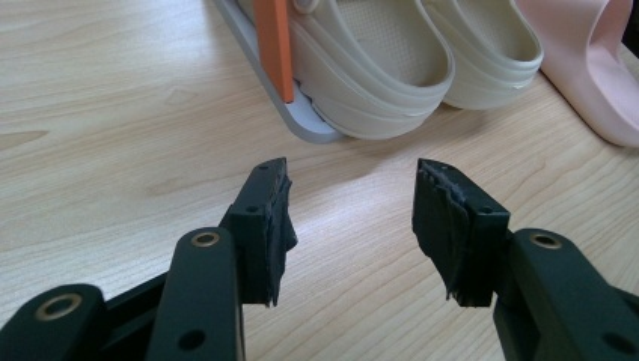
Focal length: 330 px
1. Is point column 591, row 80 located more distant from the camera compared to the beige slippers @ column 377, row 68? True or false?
True
